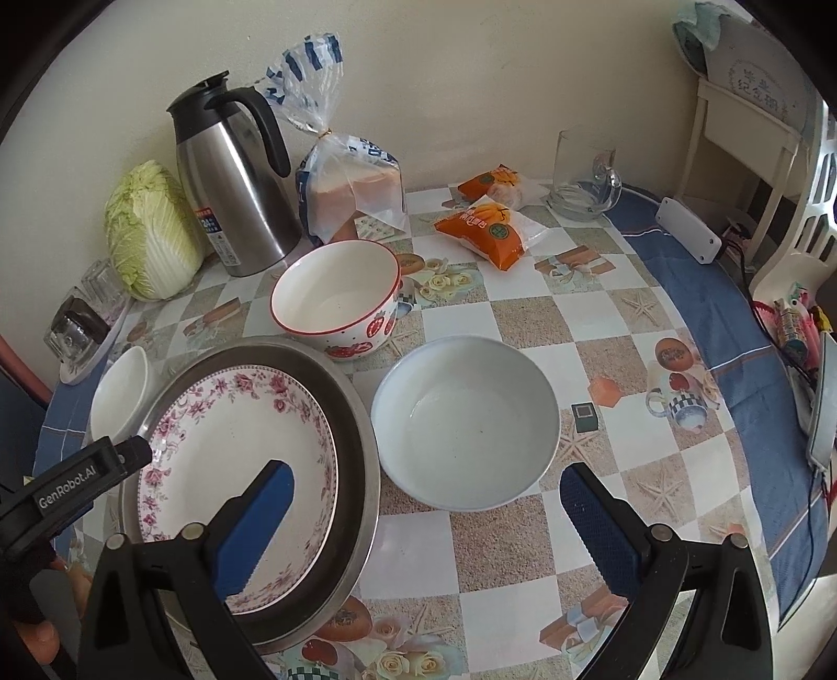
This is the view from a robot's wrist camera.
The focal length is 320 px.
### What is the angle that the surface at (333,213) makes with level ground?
Approx. 88 deg.

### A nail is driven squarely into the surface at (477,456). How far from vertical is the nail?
Approx. 5 deg.

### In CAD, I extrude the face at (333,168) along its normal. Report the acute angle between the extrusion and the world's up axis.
Approx. 39 deg.

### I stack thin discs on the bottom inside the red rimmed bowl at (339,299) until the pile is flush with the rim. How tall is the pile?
Approx. 5 cm.

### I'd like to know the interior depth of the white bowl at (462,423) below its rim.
Approx. 4 cm.

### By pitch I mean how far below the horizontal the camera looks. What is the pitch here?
Approx. 52 deg.

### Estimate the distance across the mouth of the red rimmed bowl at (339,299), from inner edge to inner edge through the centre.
Approx. 11 cm.

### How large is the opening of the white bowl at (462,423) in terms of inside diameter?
Approx. 10 cm.

